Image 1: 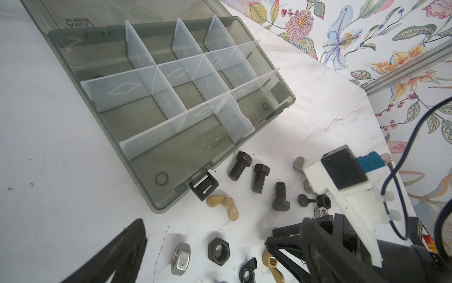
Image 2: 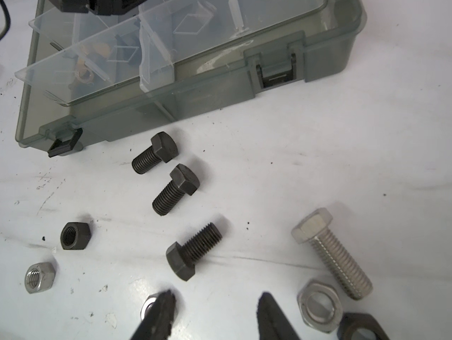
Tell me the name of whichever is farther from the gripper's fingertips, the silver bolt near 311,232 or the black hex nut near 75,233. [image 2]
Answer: black hex nut
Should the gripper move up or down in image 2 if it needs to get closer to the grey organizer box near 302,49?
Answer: up
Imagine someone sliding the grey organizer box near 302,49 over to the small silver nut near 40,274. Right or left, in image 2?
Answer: left
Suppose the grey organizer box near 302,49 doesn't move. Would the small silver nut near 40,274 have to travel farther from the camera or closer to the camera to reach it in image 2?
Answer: closer
